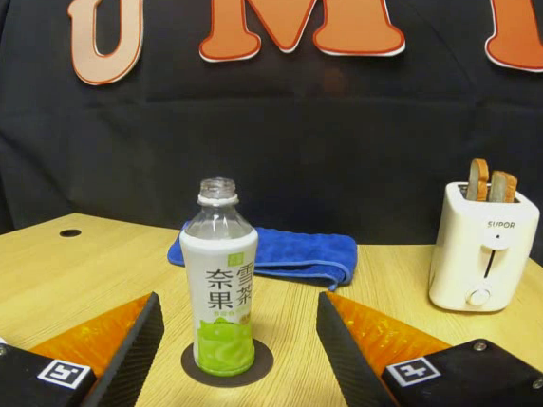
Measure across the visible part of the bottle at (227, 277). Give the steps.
True size ≈ 4.7 cm
Edges: (188, 277), (252, 277)
Size in the image = 252 - 188 = 64 px
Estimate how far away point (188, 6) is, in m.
0.54
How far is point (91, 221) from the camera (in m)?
0.71
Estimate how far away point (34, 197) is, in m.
0.82
